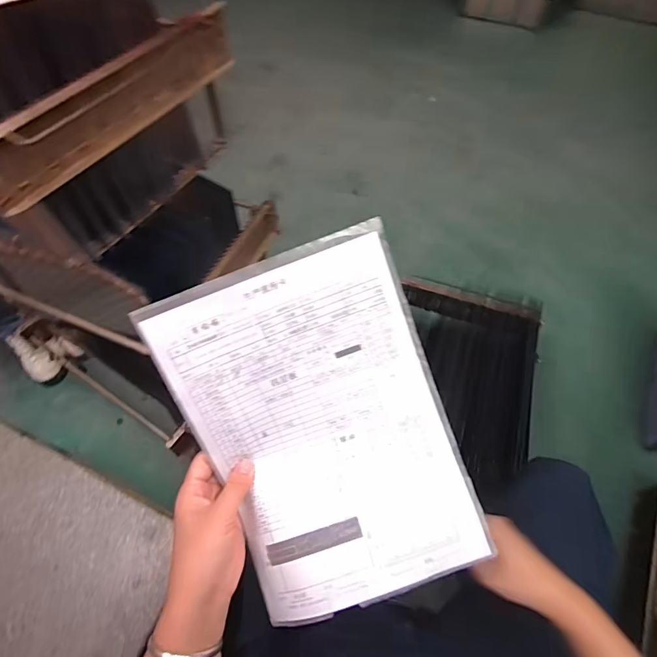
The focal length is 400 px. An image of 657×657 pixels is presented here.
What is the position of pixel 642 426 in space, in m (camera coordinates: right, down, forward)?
(0.835, 0.261, 1.073)

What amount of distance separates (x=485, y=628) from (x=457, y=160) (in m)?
1.89

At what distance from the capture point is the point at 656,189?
1.66 m

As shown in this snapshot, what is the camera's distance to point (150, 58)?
0.51 metres

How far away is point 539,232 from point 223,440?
159.2 centimetres

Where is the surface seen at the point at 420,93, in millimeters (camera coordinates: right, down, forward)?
(432, -1099, 1888)

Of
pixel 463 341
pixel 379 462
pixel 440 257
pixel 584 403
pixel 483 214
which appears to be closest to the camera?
pixel 379 462

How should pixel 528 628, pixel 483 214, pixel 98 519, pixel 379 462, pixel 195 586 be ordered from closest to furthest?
pixel 195 586 < pixel 379 462 < pixel 528 628 < pixel 98 519 < pixel 483 214

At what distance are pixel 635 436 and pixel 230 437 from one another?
3.813ft

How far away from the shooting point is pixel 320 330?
1.178ft

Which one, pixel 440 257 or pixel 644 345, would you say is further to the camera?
pixel 440 257

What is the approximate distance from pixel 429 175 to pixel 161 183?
5.382 ft

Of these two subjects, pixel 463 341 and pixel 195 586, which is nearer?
pixel 195 586

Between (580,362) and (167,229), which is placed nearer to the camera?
(167,229)

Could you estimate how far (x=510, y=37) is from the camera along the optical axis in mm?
1611

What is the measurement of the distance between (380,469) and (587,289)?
1.20 m

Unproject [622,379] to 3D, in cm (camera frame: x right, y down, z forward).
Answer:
(79.9, 13.7, 109.5)

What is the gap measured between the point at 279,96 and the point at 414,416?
6.737ft

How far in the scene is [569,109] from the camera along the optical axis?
1610 mm

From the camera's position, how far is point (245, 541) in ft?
1.21

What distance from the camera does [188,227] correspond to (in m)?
0.69

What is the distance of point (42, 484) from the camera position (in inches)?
21.06

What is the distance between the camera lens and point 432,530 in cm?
34.4
